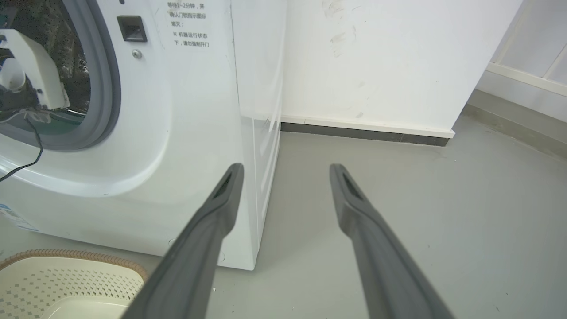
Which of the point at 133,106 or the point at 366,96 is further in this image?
the point at 366,96

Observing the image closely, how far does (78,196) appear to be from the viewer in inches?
13.65

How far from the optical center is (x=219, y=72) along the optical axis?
0.190 meters

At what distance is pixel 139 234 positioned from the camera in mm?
415

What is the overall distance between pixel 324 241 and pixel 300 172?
0.838 ft

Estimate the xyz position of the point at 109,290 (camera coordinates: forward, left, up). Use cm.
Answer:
(40.9, 33.8, -26.5)

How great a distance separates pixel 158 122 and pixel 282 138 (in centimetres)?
66.1

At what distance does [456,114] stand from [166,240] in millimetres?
1009

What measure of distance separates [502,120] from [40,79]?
1.551 meters

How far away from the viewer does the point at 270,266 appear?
1.649ft

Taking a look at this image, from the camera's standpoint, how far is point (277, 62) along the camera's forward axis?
518mm

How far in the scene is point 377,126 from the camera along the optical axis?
852 millimetres

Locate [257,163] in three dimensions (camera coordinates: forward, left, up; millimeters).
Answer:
(354, 39, -11)

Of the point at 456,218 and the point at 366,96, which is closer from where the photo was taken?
the point at 456,218

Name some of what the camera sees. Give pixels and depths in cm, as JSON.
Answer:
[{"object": "white wall", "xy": [376, 57], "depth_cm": 71.2}]

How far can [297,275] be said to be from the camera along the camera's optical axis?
0.488 metres

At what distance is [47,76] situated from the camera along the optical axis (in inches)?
9.44

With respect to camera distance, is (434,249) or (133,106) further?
(434,249)
